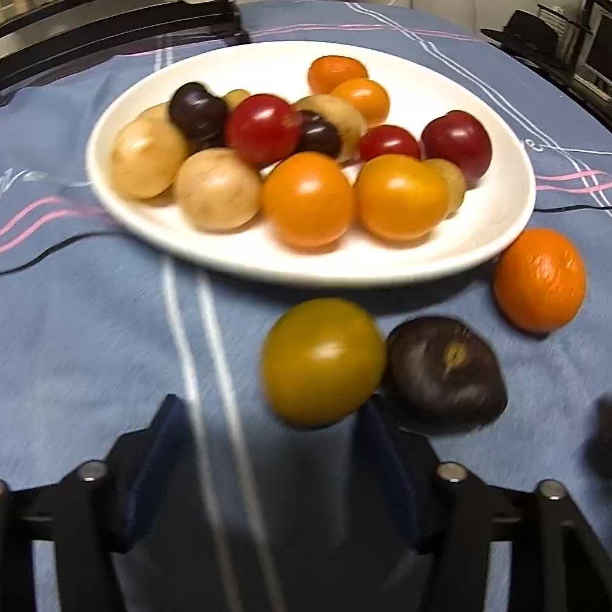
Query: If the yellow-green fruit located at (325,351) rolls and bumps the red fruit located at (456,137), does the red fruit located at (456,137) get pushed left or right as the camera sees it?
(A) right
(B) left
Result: A
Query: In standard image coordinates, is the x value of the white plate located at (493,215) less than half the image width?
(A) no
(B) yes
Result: A
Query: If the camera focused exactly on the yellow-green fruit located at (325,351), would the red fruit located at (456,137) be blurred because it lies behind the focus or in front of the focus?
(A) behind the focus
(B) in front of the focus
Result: A
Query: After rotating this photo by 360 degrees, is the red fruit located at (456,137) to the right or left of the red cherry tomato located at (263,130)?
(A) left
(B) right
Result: B
